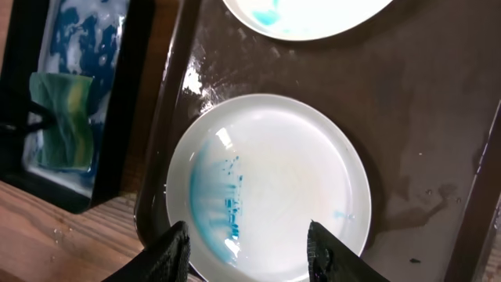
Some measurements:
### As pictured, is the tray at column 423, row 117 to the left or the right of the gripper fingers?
right

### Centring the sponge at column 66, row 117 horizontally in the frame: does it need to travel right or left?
right

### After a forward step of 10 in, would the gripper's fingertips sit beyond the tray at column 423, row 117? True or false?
True.

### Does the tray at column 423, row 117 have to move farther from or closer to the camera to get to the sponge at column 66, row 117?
farther

